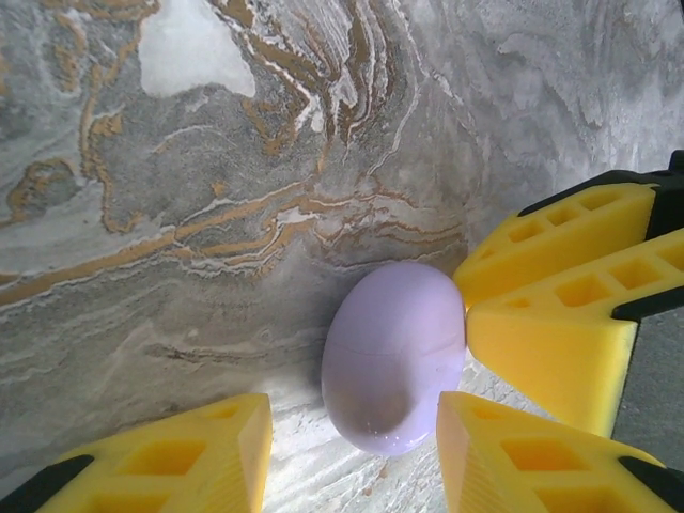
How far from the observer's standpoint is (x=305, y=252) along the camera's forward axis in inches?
3.84

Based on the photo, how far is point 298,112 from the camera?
0.090m

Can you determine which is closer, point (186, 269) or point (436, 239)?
point (186, 269)

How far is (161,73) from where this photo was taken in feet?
0.229

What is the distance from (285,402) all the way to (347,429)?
1.6 centimetres

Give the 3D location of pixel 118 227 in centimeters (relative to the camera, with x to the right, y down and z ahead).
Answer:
(-3.8, -0.5, 6.9)

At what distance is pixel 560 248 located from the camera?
0.124 metres

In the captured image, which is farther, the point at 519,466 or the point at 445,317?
the point at 445,317

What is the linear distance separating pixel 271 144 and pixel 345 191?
0.024 m

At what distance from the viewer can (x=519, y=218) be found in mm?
140

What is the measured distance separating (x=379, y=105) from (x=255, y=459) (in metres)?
0.086

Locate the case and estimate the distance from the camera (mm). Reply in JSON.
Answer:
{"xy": [392, 358], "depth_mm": 94}

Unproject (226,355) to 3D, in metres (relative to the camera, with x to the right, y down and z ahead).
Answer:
(-0.025, 0.020, 0.087)

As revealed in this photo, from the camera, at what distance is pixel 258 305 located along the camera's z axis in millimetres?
91

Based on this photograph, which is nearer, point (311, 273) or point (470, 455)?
point (470, 455)

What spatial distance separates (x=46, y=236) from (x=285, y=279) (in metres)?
0.046

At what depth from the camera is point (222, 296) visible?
0.085 m

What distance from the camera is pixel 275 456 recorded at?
101mm
